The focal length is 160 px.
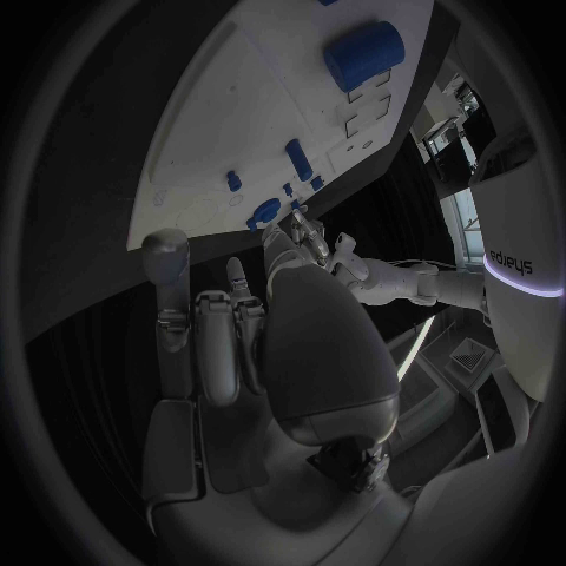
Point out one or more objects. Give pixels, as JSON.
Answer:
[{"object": "large blue cylinder", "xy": [363, 53]}]

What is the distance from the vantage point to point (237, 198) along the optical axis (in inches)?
8.76

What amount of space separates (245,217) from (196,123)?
0.746 ft

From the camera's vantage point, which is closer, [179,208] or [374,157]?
[179,208]

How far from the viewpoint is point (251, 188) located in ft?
0.690

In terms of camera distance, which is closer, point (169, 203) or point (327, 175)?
point (169, 203)

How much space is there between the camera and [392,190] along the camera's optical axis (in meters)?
1.175

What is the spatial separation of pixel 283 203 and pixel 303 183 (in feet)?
0.244

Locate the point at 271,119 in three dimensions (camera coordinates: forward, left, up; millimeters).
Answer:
(106, 6, 109)

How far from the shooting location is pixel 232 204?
22.8 cm

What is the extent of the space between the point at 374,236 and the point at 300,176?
4.763ft

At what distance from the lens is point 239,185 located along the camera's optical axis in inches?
5.68

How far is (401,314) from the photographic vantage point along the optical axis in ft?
3.955

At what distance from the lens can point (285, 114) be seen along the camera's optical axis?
108 millimetres

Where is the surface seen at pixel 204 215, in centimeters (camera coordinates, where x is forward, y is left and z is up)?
(20.7, 10.7, 7.8)

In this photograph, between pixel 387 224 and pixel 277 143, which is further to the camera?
pixel 387 224

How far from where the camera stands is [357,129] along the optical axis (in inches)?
6.06

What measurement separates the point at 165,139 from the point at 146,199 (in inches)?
2.60
